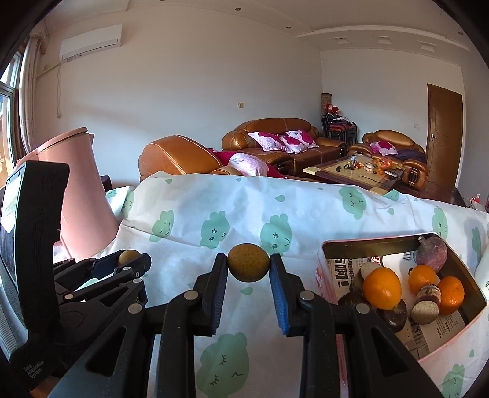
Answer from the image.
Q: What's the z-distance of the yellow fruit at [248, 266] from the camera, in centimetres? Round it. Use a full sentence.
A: The yellow fruit at [248, 266] has a depth from the camera of 11 cm.
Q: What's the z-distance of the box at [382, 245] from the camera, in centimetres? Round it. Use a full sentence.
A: The box at [382, 245] has a depth from the camera of 18 cm.
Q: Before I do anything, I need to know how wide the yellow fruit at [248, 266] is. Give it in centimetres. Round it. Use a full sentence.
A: A grasp on the yellow fruit at [248, 266] requires a jaw opening of about 3 cm.
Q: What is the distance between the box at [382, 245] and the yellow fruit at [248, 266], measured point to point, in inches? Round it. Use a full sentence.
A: In the real scene, the box at [382, 245] and the yellow fruit at [248, 266] are separated by 7 in, point to point.
